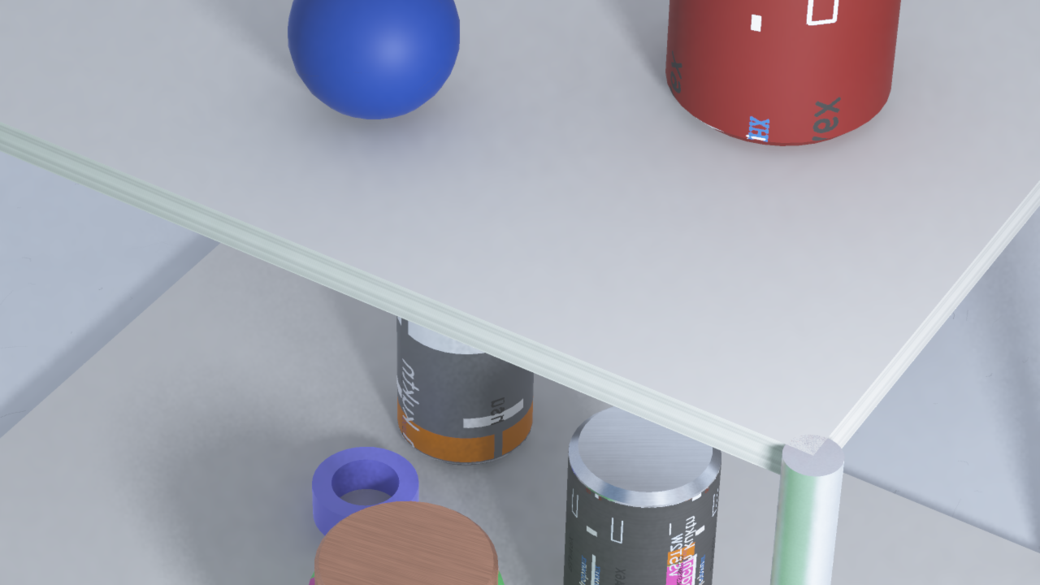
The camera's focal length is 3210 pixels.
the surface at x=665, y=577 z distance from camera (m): 1.39
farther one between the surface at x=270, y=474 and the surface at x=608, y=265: surface at x=270, y=474
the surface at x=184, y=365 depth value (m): 1.61
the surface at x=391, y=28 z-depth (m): 1.21
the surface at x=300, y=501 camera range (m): 1.53
